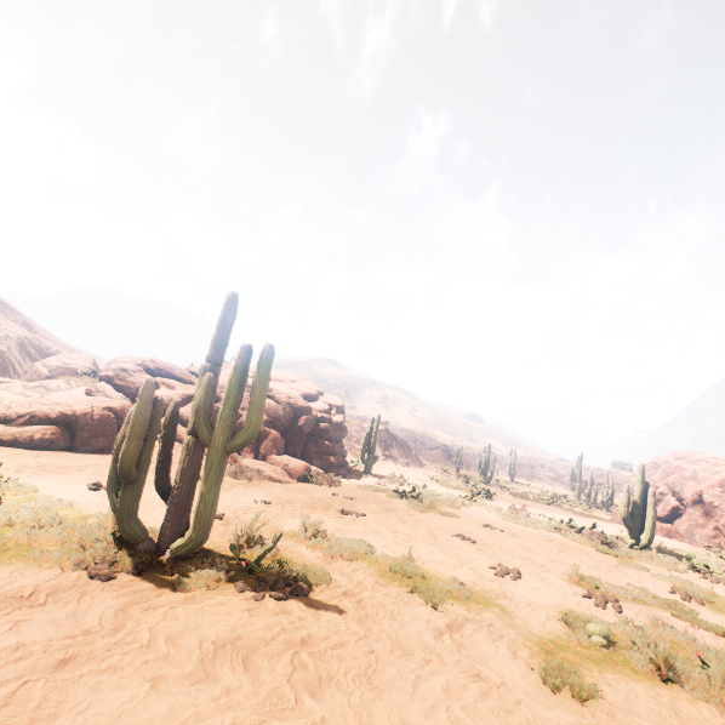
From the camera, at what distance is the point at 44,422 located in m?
11.0

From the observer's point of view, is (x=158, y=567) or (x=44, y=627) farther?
(x=158, y=567)

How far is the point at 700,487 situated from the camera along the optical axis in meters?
20.0

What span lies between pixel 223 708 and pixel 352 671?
1201mm

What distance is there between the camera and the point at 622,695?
158 inches

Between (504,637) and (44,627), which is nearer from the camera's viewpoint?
(44,627)

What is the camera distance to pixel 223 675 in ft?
10.4

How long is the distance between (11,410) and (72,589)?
9807mm

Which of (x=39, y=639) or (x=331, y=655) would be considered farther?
(x=331, y=655)

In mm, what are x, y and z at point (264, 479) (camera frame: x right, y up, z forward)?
(-3261, -3949, 13035)

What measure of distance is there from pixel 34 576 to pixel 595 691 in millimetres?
5897

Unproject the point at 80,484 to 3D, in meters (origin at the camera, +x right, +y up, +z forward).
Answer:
(-5.68, -2.48, 7.89)

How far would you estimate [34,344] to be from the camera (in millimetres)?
44253

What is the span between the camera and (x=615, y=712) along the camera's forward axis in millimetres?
3653

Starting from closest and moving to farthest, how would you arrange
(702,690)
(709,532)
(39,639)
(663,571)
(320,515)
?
(39,639) → (702,690) → (320,515) → (663,571) → (709,532)

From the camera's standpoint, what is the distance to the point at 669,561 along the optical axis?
12.1m

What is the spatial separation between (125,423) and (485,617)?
5.67 meters

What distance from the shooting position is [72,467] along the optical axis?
30.4ft

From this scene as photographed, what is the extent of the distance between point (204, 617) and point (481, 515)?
12696 mm

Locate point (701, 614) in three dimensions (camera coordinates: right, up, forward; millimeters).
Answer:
(6549, -4882, 7466)

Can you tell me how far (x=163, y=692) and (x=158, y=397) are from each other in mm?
3484

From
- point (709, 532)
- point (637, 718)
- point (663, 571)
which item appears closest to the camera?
point (637, 718)

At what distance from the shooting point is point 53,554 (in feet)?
15.1
